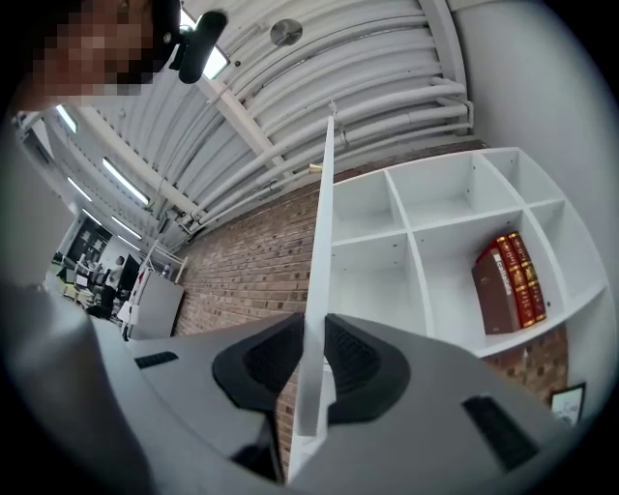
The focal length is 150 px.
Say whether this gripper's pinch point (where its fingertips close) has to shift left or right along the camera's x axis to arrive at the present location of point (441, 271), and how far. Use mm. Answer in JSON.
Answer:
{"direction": "right", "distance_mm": 487}

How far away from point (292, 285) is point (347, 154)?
1.074 m

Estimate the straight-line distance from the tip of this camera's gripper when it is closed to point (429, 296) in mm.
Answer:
545

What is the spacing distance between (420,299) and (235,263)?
1.414 meters

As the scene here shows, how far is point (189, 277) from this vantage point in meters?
1.823

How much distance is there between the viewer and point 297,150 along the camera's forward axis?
1.202 metres

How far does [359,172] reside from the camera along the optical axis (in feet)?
3.627

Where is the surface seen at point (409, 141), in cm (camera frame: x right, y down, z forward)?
(76.1, -80.5, 89.2)

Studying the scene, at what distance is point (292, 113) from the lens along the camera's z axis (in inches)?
43.80

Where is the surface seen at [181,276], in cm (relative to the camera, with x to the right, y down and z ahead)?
(-244.2, 61.0, 211.9)

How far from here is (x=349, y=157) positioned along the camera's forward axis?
1091mm

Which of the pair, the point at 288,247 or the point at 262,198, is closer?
the point at 288,247

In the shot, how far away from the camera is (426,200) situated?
57.5 cm

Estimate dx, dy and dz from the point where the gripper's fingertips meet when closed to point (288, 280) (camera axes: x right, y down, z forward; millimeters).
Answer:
(-144, 178, 759)

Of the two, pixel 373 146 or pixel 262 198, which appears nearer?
pixel 373 146

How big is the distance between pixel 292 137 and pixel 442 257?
4.013 ft

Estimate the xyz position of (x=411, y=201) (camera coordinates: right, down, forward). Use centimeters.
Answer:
(46.3, -19.6, 60.0)

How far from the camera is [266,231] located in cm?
130.0

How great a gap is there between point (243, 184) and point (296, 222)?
102.3cm

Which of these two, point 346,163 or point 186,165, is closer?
point 346,163

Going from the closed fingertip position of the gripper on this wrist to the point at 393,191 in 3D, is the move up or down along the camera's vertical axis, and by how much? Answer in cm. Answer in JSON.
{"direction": "up", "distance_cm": 23.0}

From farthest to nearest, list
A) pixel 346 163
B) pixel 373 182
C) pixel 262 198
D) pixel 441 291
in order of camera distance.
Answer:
pixel 262 198, pixel 346 163, pixel 373 182, pixel 441 291

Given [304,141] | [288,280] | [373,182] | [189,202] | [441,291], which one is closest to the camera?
[441,291]

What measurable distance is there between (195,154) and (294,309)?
2.318m

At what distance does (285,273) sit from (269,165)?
1.146 m

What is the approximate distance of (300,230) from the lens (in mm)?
1067

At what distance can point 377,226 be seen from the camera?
0.663m
